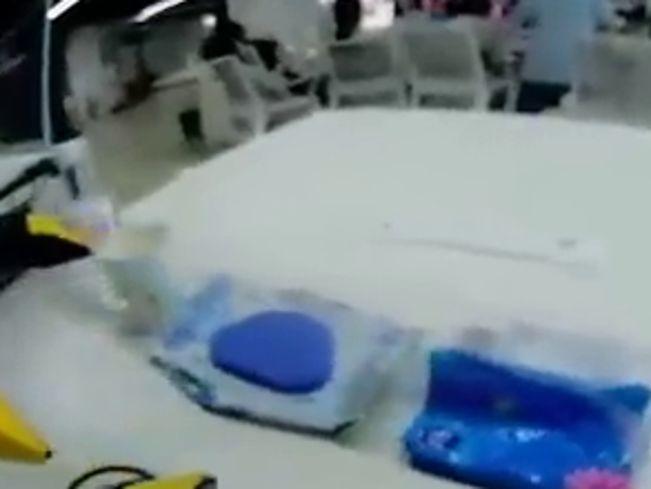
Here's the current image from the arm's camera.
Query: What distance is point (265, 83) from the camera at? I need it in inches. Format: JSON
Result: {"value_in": 100.5}
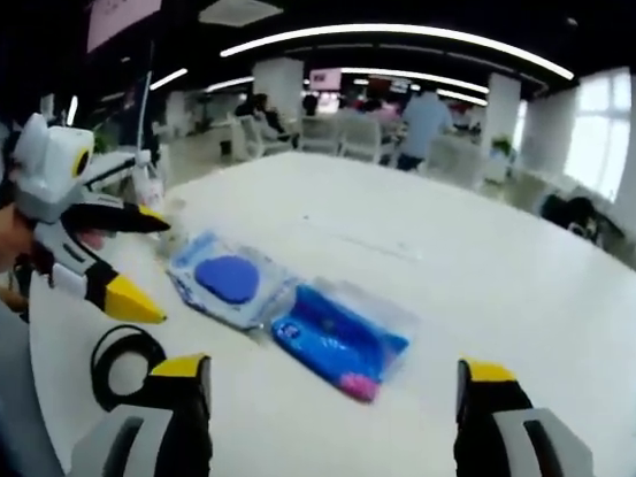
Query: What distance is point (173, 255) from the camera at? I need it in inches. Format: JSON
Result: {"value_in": 14.6}
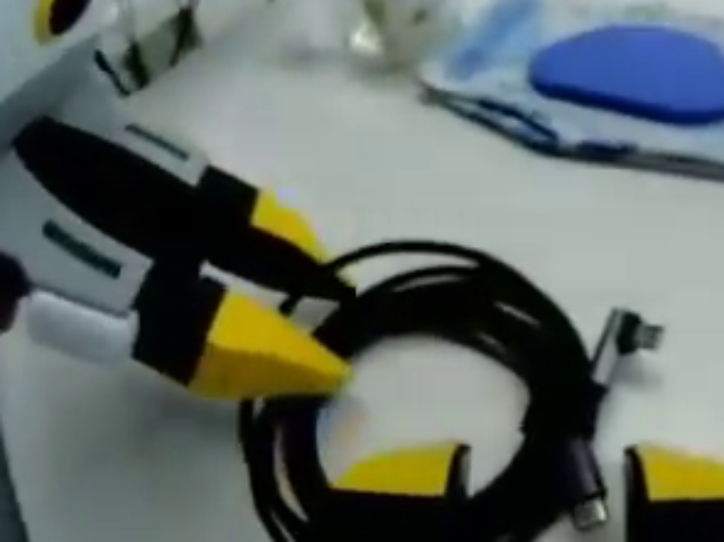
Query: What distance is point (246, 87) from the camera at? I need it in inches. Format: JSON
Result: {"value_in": 16.0}
